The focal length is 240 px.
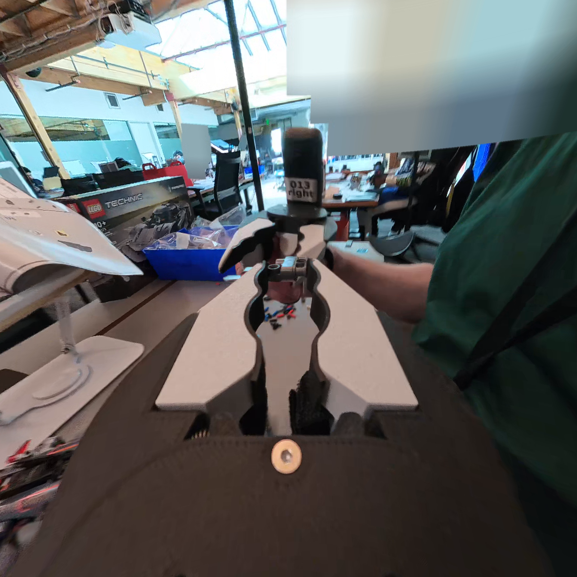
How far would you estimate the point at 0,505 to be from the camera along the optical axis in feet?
0.718

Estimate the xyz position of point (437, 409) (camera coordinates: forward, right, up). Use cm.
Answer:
(6.1, 3.8, -3.1)

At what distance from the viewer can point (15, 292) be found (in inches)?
12.27

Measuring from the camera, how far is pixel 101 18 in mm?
3209

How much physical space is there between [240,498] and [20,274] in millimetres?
433

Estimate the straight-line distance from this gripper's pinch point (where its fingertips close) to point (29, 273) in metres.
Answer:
0.387

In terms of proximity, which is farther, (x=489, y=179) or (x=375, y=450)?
(x=489, y=179)

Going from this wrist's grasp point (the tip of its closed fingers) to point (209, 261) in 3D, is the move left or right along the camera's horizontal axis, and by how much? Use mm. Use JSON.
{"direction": "left", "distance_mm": 215}

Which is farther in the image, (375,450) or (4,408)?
(4,408)

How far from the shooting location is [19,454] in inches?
10.36

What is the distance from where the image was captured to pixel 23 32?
417.3cm

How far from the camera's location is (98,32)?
3.883m

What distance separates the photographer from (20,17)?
404.3cm

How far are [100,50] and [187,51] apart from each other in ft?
5.926

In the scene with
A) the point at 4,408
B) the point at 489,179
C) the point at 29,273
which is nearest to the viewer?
the point at 489,179

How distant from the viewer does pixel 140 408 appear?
6.2 cm

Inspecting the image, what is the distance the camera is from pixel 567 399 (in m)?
0.157

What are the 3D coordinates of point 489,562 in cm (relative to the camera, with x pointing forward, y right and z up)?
(3.7, 3.1, -4.2)

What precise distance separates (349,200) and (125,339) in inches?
64.07

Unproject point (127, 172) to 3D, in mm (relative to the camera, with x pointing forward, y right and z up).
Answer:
(3145, -2091, 1509)

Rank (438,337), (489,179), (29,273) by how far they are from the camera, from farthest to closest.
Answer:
(29,273), (489,179), (438,337)

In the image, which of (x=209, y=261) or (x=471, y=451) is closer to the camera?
(x=471, y=451)

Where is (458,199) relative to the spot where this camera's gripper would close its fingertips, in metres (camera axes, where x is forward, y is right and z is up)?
(1.770, 1.349, 0.687)

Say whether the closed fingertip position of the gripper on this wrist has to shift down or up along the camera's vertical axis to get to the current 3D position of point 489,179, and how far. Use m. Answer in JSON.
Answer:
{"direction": "up", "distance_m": 0.118}

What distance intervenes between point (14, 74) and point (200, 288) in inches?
306.41

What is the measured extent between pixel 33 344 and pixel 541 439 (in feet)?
2.638

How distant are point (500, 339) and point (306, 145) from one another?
0.253 metres
